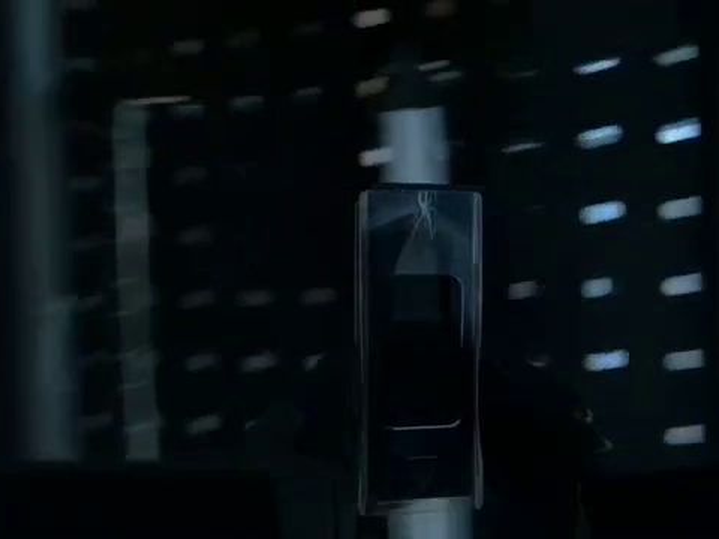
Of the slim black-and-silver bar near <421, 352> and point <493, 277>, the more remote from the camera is point <493, 277>.
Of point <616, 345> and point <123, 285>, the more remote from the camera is point <123, 285>.
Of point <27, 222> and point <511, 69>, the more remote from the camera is point <27, 222>.
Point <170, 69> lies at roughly 0.249 m from the camera.
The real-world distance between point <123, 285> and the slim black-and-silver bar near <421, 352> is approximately 0.211 m.
